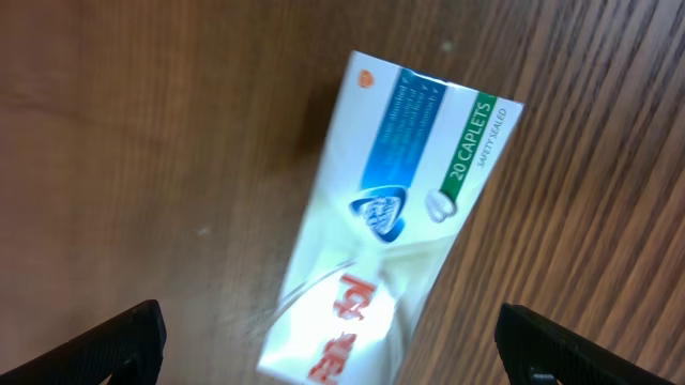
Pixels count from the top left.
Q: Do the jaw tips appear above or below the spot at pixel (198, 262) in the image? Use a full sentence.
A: In the image, the jaw tips are below the spot at pixel (198, 262).
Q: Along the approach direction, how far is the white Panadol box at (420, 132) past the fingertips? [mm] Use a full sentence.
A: The along-axis distance from the fingertips to the white Panadol box at (420, 132) works out to 28 mm.
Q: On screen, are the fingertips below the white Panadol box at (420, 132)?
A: Yes.
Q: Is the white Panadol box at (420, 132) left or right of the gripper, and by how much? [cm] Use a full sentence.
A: To be in line with the white Panadol box at (420, 132), the fingertips should slide 2.4 cm right.
